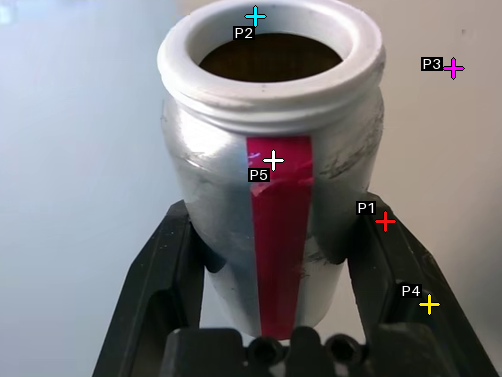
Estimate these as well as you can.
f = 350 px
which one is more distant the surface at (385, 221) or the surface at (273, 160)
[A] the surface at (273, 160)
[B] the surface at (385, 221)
B
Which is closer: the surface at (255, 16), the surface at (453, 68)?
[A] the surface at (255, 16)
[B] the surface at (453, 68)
A
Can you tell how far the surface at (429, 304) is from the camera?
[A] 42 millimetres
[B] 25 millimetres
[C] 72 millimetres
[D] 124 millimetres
C
